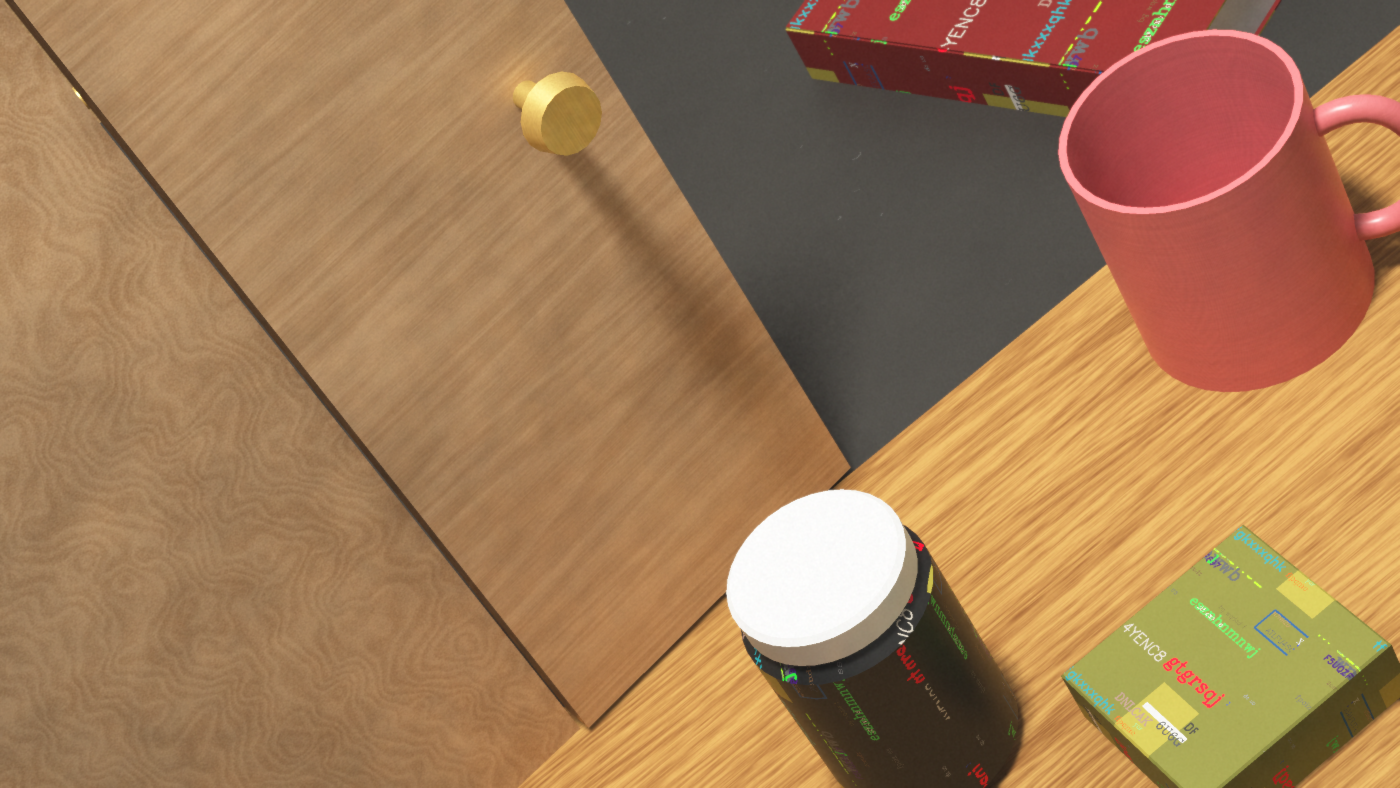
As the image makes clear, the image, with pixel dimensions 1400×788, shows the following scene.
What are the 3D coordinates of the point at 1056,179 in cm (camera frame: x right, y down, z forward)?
(14.7, -8.8, 118.8)

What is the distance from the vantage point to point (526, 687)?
3.531 feet

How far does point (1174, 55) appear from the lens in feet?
3.490

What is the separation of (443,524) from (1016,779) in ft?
0.718

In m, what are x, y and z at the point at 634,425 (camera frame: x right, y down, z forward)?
(-0.024, 0.011, 1.049)

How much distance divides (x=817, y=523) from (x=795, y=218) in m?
0.303

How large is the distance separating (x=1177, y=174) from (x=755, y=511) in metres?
0.207

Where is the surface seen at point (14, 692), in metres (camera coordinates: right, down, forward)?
(-0.225, 0.098, 0.947)

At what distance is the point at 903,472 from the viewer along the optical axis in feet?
3.662

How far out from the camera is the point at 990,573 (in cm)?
106.5

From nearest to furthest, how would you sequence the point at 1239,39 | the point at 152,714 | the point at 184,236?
1. the point at 184,236
2. the point at 152,714
3. the point at 1239,39

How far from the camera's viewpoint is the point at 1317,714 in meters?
0.937

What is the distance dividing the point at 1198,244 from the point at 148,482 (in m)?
0.372

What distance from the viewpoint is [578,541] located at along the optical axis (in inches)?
41.54

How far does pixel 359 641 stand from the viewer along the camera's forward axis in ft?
3.350

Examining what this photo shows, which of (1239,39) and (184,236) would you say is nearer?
(184,236)

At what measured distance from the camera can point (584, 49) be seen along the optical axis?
0.970 meters

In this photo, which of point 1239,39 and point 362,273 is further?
point 1239,39

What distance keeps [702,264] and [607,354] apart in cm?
4.8

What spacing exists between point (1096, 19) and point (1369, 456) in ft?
0.835

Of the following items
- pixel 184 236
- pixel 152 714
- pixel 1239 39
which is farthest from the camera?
pixel 1239 39

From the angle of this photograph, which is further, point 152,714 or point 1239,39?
point 1239,39

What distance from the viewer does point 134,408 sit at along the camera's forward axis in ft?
3.044
